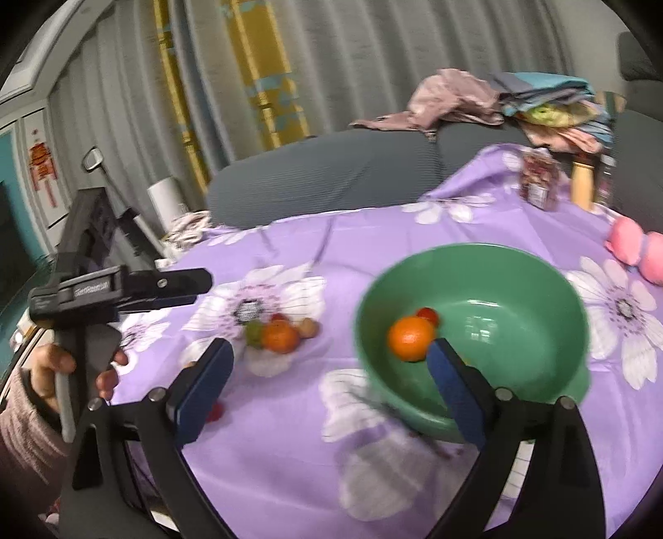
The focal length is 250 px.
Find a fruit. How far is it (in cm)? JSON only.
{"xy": [410, 336], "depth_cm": 22.3}
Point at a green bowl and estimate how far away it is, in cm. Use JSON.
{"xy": [514, 319], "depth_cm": 22.1}
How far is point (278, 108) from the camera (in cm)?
95.4
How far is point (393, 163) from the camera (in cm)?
61.0
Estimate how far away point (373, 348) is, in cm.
21.9
